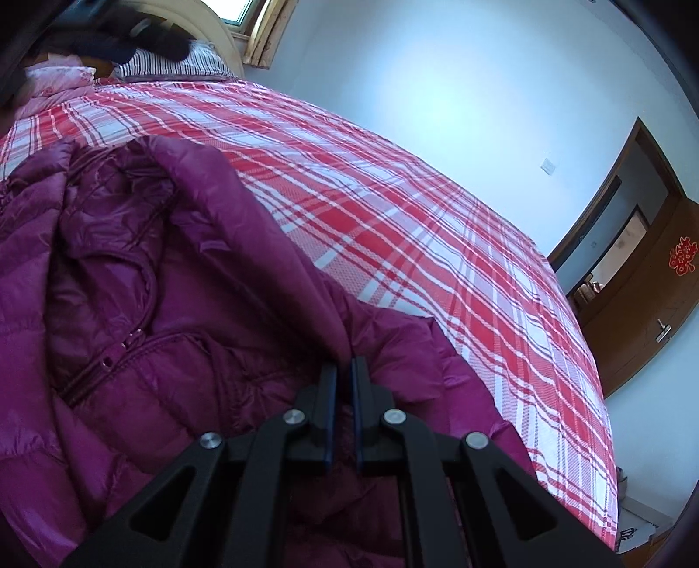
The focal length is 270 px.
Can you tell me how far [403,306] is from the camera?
0.187 m

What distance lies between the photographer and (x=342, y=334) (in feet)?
0.389

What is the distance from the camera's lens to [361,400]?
0.085 m

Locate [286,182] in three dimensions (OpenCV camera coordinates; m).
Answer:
(-0.055, -0.115, 0.245)

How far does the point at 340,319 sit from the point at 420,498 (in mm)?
94

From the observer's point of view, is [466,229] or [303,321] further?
[466,229]

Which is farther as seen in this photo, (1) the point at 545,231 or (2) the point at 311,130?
(1) the point at 545,231

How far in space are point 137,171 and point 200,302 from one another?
0.347ft

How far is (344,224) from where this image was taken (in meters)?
0.230

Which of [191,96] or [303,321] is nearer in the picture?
[303,321]

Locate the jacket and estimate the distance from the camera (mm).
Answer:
[184,332], 100 mm

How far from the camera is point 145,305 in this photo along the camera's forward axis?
9.9 centimetres

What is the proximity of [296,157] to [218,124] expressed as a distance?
17.8cm

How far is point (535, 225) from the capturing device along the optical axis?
59.81 inches

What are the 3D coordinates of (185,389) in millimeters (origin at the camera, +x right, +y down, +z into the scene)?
(-59, 35, 86)

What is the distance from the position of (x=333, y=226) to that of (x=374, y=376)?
0.143 m

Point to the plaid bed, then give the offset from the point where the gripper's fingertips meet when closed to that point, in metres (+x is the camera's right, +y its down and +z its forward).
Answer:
(393, 210), offset (0.064, -0.145, 0.185)

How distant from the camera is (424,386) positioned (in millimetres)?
113

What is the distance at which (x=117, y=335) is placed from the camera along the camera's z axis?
84mm
